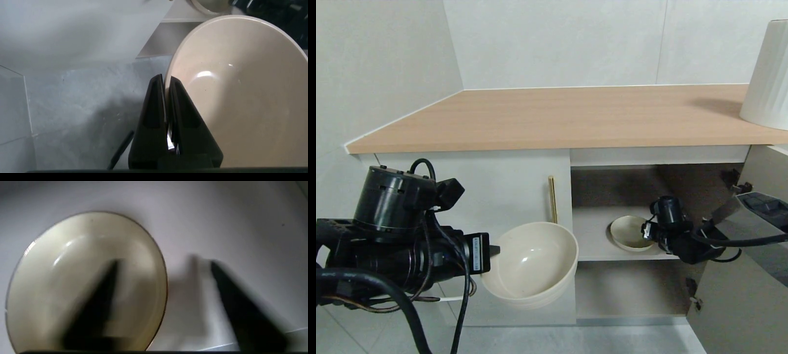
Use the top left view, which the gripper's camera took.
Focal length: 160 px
- Check whether the distance from the camera to the bowl at (236, 100) exceeds 40 centimeters. Answer yes or no.
- No
- How far back from the lens is point (26, 58)? No need to be exact.
- 41 centimeters
- What's the depth to point (150, 45)? No need to be exact.
- 72 centimeters
- How far away from the viewer does point (23, 93) sit? No need to be exact.
- 60 centimeters
